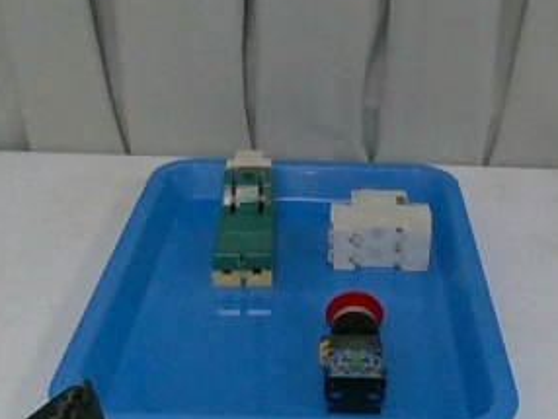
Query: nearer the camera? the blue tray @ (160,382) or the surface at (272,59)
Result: The blue tray @ (160,382)
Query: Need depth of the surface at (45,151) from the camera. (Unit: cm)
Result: Around 77.0 cm
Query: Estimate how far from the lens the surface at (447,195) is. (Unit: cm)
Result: Around 63.8 cm
